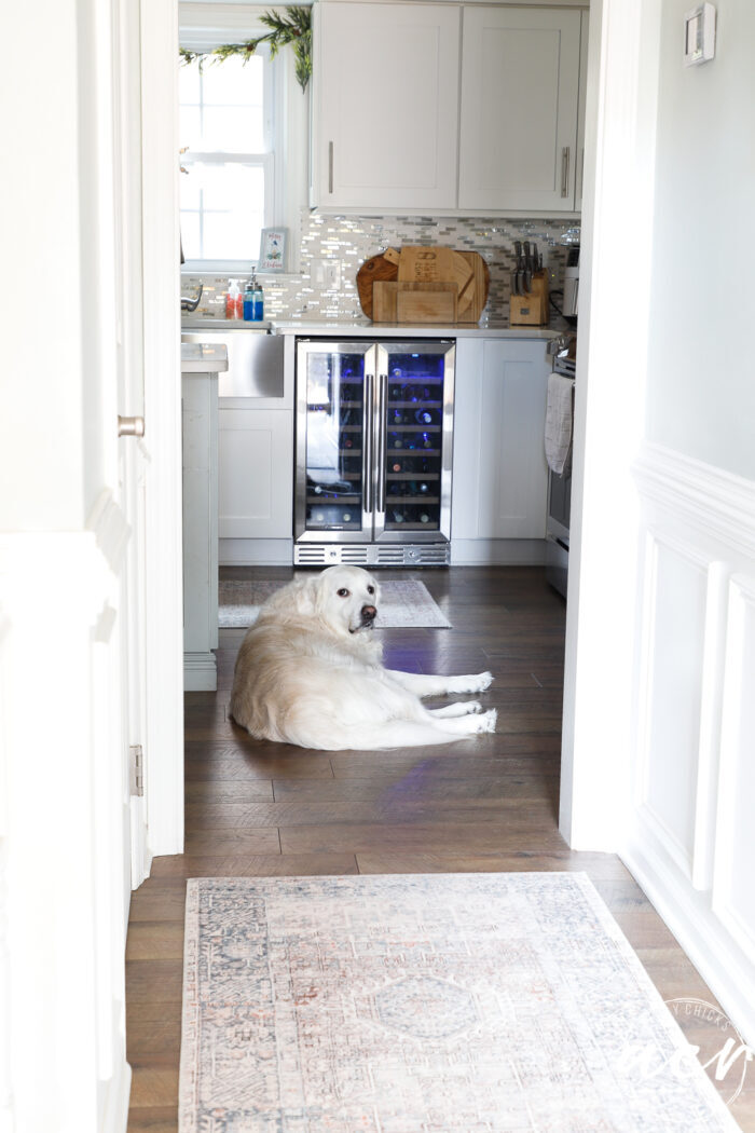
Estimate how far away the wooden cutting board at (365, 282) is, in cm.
629.7
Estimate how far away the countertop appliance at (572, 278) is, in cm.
603.1
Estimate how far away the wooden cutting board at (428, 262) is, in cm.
619.1
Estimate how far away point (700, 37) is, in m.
2.352
